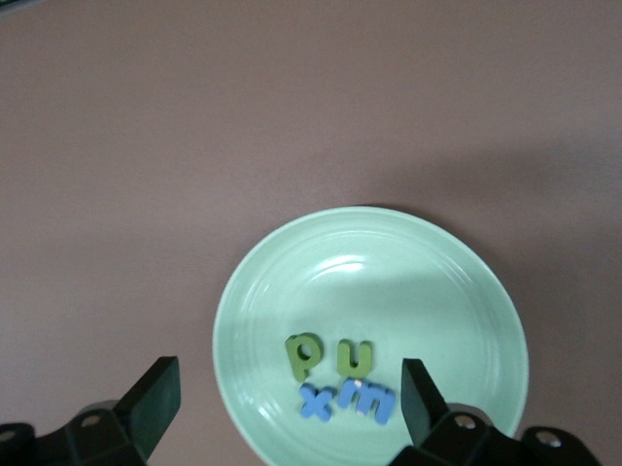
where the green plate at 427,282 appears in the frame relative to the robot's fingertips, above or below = above
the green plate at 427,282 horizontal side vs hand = right
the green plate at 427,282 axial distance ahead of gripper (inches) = 3
